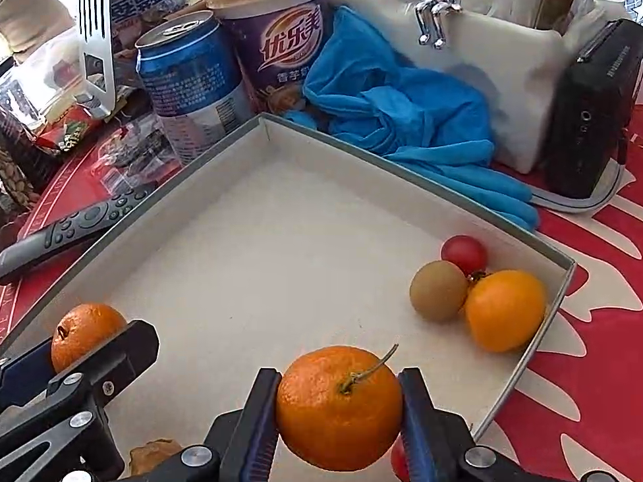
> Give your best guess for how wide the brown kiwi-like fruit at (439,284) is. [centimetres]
2.4
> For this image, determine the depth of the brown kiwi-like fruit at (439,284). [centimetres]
16.9
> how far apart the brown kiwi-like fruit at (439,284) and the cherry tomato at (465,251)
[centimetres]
2.8
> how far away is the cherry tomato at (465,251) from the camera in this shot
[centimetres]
18.5
